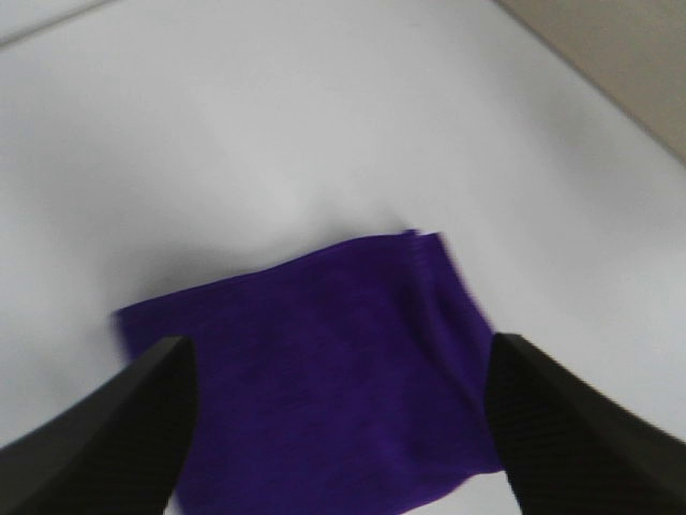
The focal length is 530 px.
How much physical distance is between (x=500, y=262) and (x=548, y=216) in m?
0.06

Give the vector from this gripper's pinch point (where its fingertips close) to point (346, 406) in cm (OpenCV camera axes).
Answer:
(0.3, 5.6, 14.9)

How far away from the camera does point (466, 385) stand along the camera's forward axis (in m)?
0.29

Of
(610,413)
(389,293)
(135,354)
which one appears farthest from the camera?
(389,293)

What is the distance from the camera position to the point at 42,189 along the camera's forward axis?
0.24m

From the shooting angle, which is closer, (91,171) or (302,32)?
(91,171)

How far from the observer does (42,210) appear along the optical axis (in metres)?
0.24

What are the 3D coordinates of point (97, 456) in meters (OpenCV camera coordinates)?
(-0.034, 0.031, 0.074)

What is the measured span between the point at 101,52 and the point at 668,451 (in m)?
0.28

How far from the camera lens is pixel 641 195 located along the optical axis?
420mm

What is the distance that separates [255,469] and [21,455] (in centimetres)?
18.7

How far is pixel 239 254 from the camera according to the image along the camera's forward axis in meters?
0.27

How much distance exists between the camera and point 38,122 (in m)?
0.24

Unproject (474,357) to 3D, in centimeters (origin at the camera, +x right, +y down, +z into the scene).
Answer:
(7.6, 7.0, 30.2)

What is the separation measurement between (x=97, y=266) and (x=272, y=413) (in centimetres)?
10.6

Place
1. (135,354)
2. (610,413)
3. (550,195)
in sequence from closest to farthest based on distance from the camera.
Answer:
(610,413) < (135,354) < (550,195)

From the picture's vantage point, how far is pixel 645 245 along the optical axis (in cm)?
40.8

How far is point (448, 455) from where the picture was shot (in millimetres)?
281

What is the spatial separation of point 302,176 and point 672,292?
304 millimetres

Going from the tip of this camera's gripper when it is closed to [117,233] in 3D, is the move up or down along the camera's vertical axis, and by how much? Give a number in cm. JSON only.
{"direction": "up", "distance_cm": 3.2}

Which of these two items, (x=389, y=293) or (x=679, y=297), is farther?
(x=679, y=297)

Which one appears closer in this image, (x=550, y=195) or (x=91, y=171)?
(x=91, y=171)

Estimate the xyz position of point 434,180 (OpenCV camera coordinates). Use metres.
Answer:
(0.060, -0.034, 0.339)

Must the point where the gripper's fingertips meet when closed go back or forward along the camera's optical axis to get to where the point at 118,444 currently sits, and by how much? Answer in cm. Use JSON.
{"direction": "back", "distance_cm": 3.9}

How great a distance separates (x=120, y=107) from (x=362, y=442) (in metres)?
0.21

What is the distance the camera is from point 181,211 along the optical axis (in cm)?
26.6

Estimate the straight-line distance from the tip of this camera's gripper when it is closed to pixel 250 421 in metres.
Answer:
0.14
